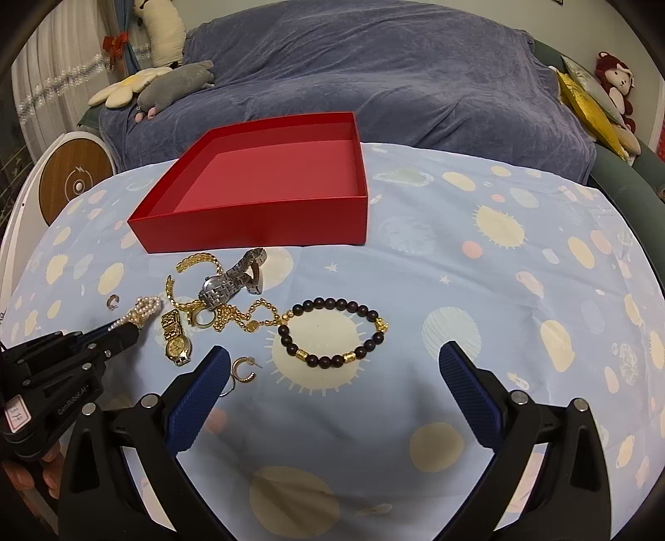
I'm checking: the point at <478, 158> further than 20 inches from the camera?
No.
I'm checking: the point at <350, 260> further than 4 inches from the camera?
Yes.
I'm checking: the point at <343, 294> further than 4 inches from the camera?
Yes.
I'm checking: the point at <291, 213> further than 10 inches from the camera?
No.
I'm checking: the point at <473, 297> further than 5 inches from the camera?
Yes.
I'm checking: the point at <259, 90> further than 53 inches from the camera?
No.
